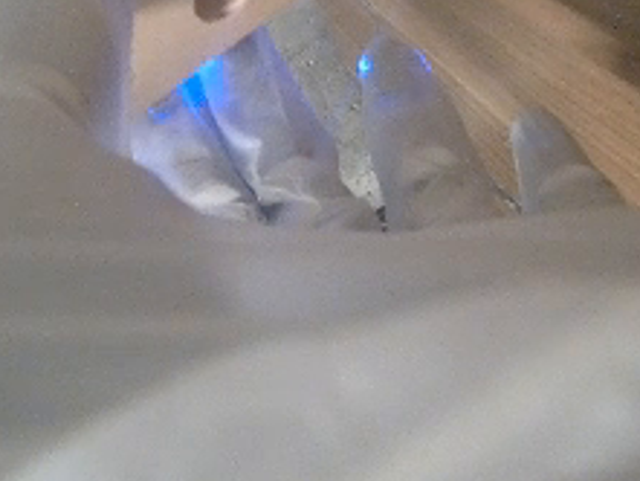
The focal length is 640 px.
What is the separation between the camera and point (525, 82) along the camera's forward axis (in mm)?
285

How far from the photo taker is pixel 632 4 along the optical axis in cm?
18.0

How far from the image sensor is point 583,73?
0.23 meters

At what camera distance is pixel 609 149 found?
245 mm

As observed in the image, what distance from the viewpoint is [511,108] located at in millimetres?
321
